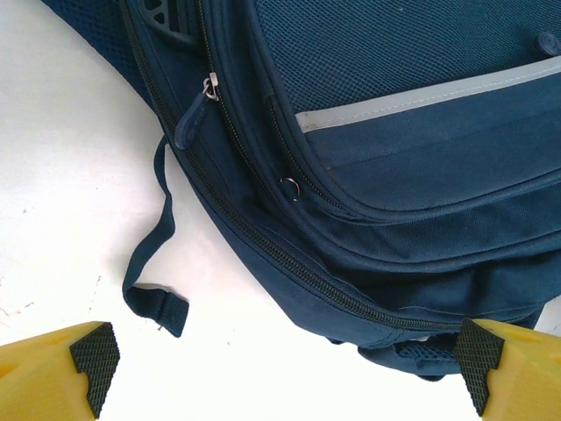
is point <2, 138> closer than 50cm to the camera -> yep
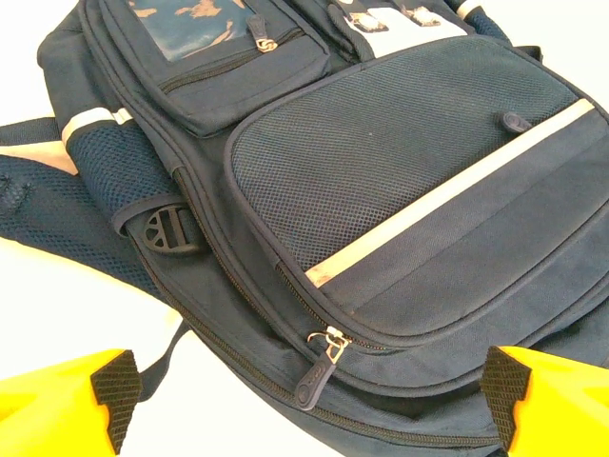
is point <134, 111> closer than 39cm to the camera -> yep
